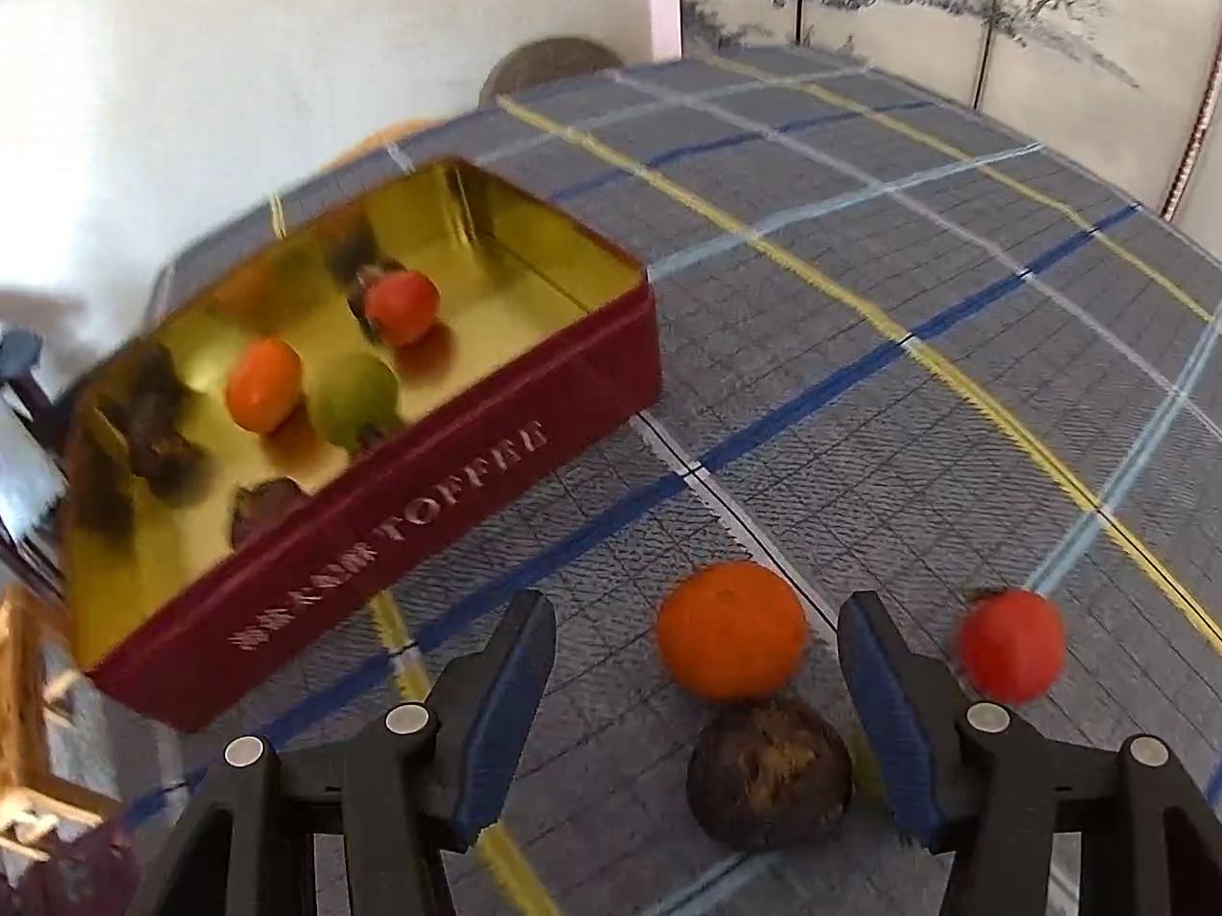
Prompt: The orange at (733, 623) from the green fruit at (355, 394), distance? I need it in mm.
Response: Best guess: 155 mm.

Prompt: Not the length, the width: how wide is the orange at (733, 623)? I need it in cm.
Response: My estimate is 3.6 cm.

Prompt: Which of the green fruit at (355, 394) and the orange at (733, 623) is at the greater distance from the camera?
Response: The green fruit, I'd say.

